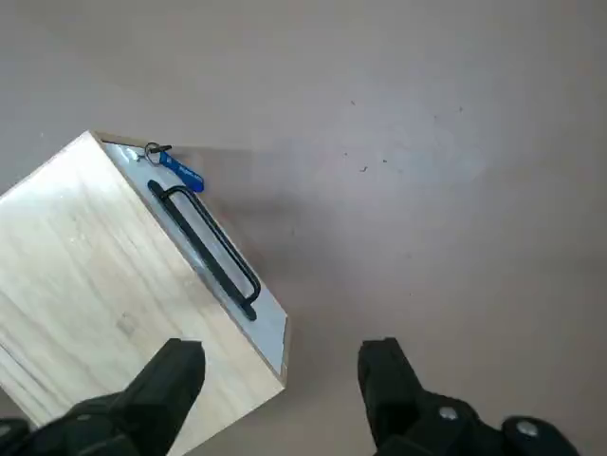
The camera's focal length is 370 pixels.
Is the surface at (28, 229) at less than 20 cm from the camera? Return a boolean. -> False
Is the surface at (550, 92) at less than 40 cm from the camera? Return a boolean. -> False
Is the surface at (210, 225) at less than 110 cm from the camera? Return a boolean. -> True
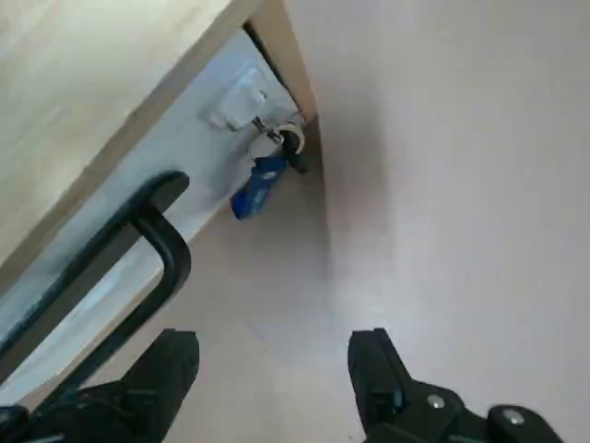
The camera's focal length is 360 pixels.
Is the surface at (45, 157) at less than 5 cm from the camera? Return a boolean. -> False
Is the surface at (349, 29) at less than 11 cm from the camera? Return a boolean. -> False
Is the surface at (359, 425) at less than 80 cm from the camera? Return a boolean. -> True
